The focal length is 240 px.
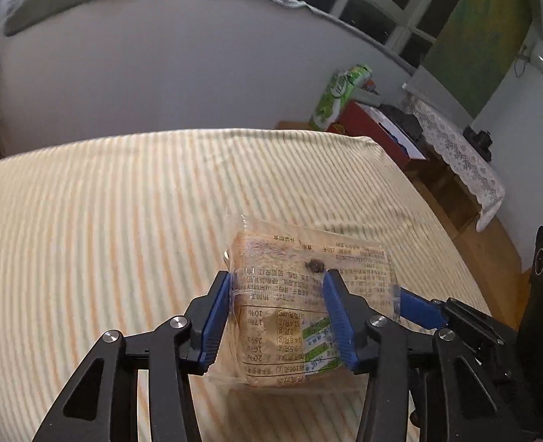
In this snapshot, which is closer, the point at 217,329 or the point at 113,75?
the point at 217,329

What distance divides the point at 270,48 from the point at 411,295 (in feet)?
2.276

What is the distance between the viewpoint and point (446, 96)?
96.7 cm

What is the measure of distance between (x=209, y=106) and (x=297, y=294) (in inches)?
27.06

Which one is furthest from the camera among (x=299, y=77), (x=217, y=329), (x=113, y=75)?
(x=299, y=77)

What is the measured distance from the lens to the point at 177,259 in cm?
15.0

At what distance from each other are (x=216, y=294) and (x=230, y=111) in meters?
0.722

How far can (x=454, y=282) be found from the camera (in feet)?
0.753

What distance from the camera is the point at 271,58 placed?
1.918 ft

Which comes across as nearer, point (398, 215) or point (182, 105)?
point (398, 215)

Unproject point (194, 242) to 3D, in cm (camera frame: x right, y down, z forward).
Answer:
(-5.4, 1.5, 16.2)

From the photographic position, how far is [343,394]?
0.125m

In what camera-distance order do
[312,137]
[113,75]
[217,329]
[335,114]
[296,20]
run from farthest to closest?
[335,114]
[296,20]
[113,75]
[312,137]
[217,329]

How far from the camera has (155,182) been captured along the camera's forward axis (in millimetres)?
178

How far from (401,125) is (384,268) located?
3.085 ft

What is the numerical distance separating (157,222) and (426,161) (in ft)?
2.699

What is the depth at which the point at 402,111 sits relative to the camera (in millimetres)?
911

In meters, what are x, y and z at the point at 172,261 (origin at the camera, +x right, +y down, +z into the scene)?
(-0.066, 0.027, 0.147)

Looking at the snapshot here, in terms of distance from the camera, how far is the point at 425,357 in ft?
0.195

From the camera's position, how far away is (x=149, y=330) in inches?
4.56

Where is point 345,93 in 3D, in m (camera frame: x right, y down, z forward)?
(0.253, -0.440, 0.712)

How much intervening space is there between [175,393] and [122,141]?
0.728 feet

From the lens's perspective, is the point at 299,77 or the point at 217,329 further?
the point at 299,77
